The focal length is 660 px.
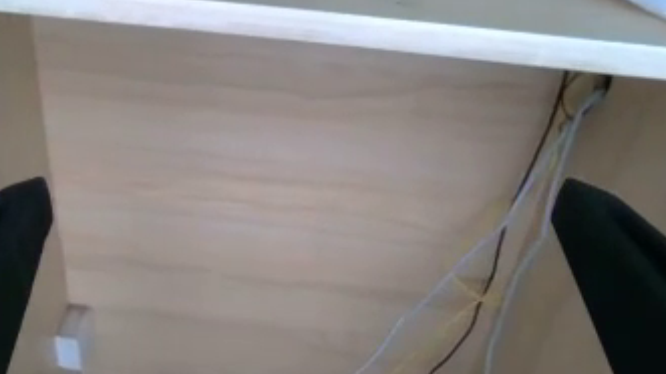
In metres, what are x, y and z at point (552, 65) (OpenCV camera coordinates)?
(0.121, -0.067, 0.378)

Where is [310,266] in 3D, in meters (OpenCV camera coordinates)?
(-0.036, 0.129, 1.040)

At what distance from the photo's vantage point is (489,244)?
1003 millimetres

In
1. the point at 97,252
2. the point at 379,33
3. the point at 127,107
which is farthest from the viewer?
the point at 97,252

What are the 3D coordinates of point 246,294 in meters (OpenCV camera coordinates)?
(-0.145, 0.182, 1.072)

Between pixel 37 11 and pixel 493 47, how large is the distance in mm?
260

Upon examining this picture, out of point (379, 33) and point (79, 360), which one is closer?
point (379, 33)

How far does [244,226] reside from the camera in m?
0.996

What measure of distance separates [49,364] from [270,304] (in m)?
0.383

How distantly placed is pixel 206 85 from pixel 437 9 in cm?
53.2

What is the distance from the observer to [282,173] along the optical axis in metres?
0.946

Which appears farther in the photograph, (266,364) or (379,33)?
(266,364)

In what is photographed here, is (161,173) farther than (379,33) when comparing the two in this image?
Yes

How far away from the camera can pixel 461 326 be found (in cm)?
109.4

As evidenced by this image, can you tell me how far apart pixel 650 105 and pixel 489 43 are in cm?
42.9

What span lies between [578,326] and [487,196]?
0.756 ft

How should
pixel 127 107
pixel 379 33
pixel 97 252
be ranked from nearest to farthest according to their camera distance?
pixel 379 33 < pixel 127 107 < pixel 97 252

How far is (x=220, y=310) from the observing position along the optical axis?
3.583ft

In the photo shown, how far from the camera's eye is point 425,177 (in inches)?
37.53

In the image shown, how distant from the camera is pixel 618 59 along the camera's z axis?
37.6 centimetres

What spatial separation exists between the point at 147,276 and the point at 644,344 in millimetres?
1020

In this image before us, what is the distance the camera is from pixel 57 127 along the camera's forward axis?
896 millimetres

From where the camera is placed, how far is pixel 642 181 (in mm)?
722
